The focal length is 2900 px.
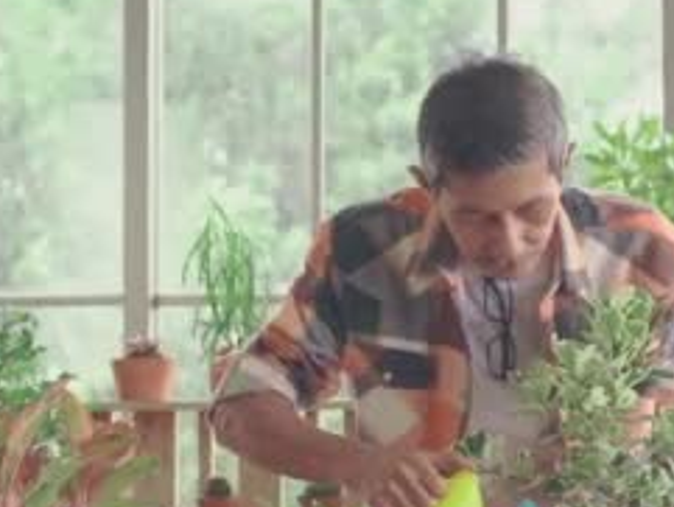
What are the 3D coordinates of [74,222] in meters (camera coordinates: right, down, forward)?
(-0.68, -0.08, 7.56)

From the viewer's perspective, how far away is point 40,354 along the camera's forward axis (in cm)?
738

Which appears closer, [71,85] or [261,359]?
[261,359]

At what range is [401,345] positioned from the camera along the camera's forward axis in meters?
3.56

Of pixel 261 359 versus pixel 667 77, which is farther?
pixel 667 77

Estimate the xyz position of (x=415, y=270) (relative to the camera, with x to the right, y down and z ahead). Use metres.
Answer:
(0.10, 0.02, 3.57)

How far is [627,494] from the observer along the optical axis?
10.0ft

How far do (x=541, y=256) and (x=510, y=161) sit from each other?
27 centimetres

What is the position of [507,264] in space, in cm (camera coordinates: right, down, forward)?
(20, 1, 341)

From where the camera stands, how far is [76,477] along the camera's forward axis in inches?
118

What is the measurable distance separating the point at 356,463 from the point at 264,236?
4142mm

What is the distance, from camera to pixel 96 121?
298 inches

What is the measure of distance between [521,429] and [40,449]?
710 millimetres

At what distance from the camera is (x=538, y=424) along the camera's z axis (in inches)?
137

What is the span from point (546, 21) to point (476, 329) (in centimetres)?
384

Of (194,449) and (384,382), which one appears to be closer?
(384,382)

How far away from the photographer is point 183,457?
7.44 m

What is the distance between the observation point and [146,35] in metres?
7.48

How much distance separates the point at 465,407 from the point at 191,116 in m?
4.08

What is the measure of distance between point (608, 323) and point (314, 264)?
23.9 inches

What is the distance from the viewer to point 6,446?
9.73 feet
